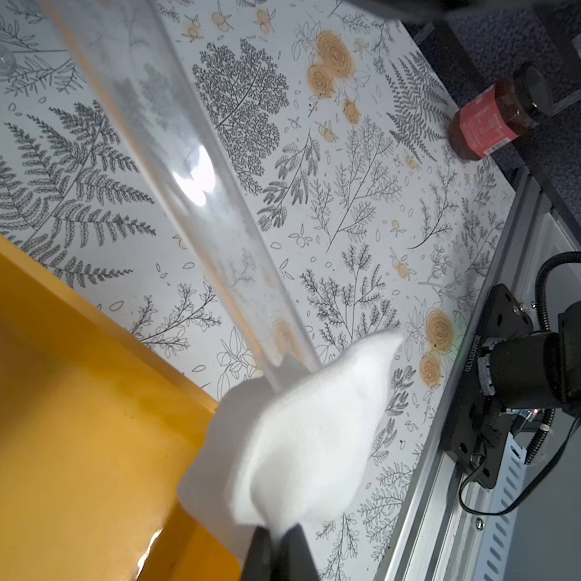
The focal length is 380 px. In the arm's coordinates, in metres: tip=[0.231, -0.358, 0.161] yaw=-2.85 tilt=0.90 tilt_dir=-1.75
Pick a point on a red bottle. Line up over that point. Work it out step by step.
Red bottle: at (493, 119)
Going straight down, the gripper lands at: (150, 492)
Error right in the picture ~ 0.302 m
Error up in the picture ~ 0.326 m
Picture right, in the arm's axes = (cos(yaw), sin(yaw)) = (cos(-2.85), sin(-2.85)) = (-0.958, -0.287)
Picture up, in the arm's axes = (-sin(yaw), cos(yaw)) = (0.287, -0.958)
Move = error right * picture right + error up * picture up = 0.302 * (-0.958, -0.287) + 0.326 * (0.287, -0.958) = (-0.196, -0.399) m
Goal = tip + move = (0.231, -0.358) + (-0.196, -0.399) = (0.035, -0.757) m
Distance to move = sqrt((-0.196)**2 + (-0.399)**2) = 0.445 m
Lined up to begin with (within 0.02 m)? 0.445 >= 0.02, so no
